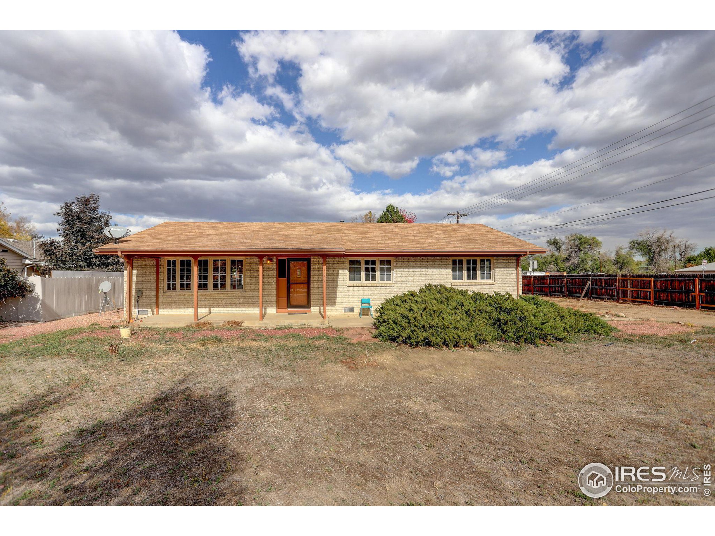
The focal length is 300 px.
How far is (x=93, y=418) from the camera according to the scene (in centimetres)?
428

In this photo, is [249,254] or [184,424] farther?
[249,254]

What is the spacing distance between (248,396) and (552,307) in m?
10.1

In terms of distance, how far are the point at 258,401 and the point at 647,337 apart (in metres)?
11.7

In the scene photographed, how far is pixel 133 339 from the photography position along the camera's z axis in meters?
9.05

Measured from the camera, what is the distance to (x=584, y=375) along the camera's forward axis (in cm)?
624

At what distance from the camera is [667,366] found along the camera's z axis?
22.0ft

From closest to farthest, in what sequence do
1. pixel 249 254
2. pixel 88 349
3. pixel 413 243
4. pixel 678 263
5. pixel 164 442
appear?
pixel 164 442 < pixel 88 349 < pixel 249 254 < pixel 413 243 < pixel 678 263

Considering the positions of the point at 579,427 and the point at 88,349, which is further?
the point at 88,349

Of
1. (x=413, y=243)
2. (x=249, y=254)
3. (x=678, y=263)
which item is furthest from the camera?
(x=678, y=263)

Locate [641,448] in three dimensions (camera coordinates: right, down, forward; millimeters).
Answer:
(3320, 2115, 3541)

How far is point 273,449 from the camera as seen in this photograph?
3.55 meters

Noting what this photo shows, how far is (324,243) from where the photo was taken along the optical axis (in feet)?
41.6

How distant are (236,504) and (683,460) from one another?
4699 mm

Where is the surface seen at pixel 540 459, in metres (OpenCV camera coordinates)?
(2.02, 2.12, 3.35)

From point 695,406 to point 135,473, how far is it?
7696 millimetres

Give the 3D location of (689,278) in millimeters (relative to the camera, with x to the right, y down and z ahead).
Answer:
(18001, 552, 16406)

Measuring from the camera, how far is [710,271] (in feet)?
109

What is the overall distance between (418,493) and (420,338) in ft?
18.7

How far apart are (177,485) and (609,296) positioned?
2621cm

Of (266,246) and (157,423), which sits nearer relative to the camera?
(157,423)

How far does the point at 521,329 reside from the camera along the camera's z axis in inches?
353

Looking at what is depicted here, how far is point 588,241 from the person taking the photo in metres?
68.4
